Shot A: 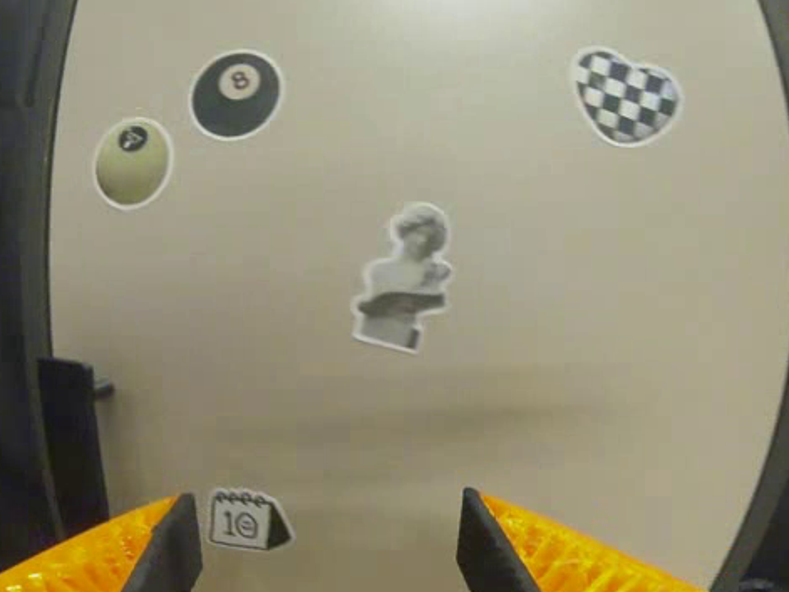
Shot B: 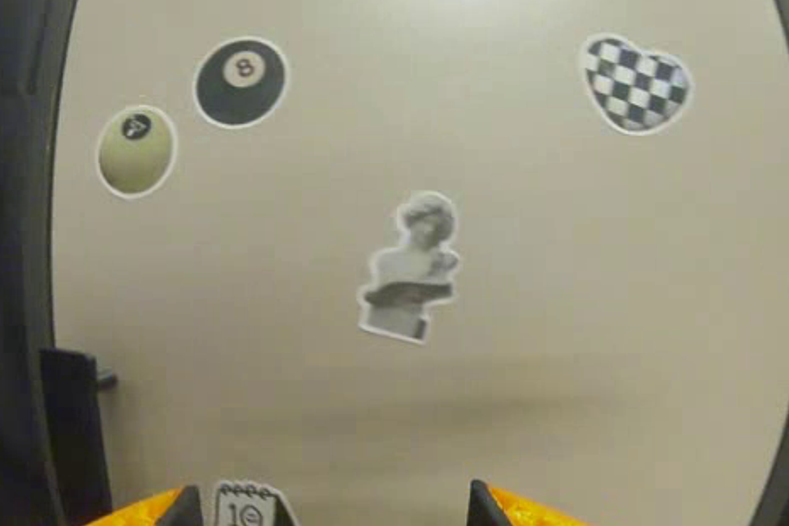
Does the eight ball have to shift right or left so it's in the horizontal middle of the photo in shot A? right
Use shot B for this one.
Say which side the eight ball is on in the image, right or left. left
